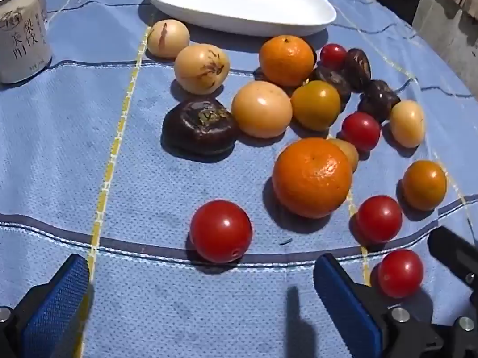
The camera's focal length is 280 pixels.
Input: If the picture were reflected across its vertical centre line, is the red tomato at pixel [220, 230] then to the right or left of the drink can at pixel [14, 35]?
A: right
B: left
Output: B: left
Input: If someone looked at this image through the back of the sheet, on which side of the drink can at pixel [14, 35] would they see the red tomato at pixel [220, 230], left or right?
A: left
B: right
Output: A: left
